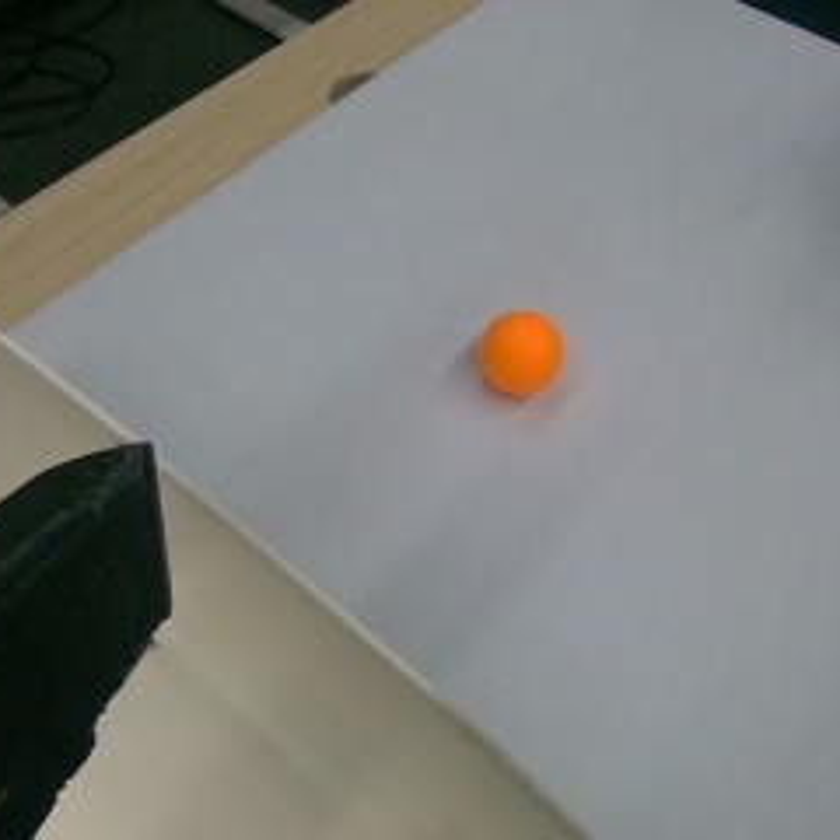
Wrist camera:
Input: How wide does the hand have to open to take the ball seen at (523, 351)? Answer in a sentence.
Output: The ball seen at (523, 351) is approximately 4.2 cm in width.
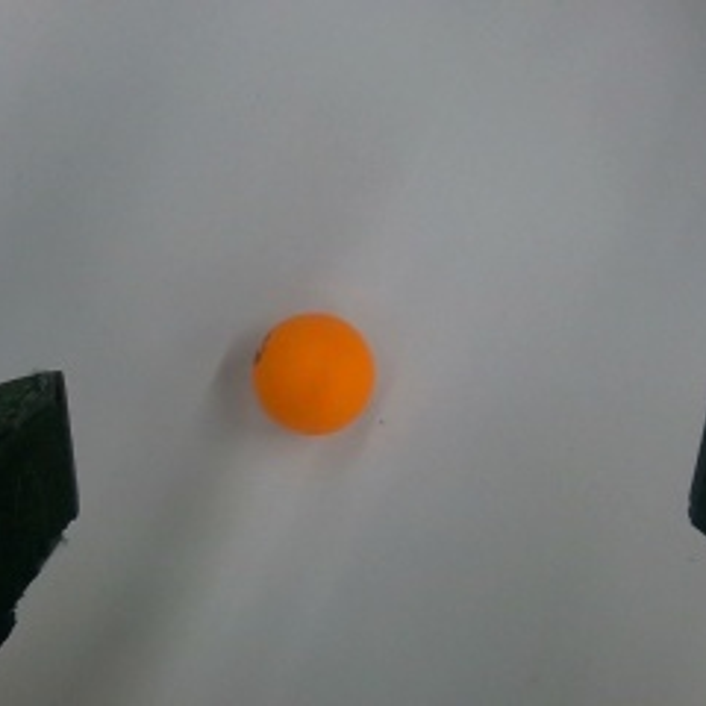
Input: How wide does the hand have to open to take the orange ball seen at (313, 375)? Answer in a sentence.
Output: The orange ball seen at (313, 375) is approximately 4.0 cm in width.
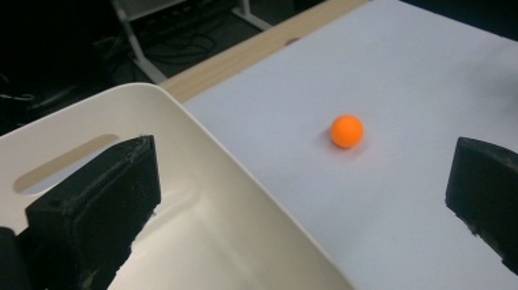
Input: How wide does the hand have to open to take the small orange ball seen at (345, 130)? Answer in a sentence.
Output: The small orange ball seen at (345, 130) is approximately 4.1 cm in width.
